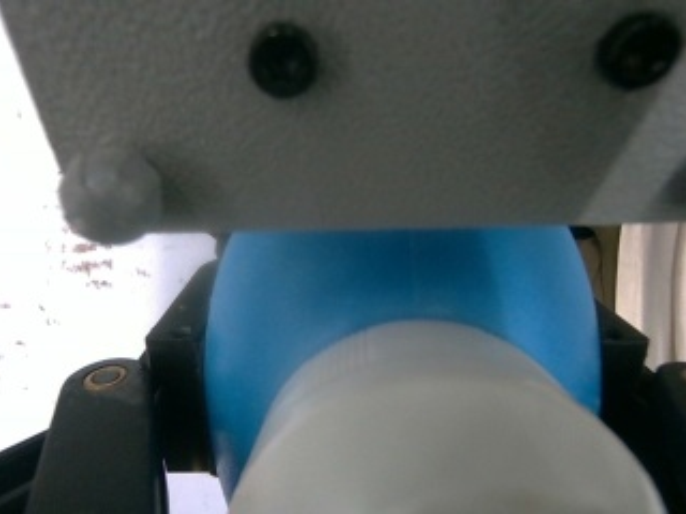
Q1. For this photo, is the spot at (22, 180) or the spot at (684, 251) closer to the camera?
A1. The spot at (22, 180)

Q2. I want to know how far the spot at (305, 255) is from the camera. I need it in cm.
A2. Approx. 8.2 cm

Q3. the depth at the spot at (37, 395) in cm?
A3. Approx. 27.3 cm

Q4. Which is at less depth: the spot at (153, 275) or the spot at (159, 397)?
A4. The spot at (159, 397)

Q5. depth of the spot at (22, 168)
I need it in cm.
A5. Approx. 25.9 cm

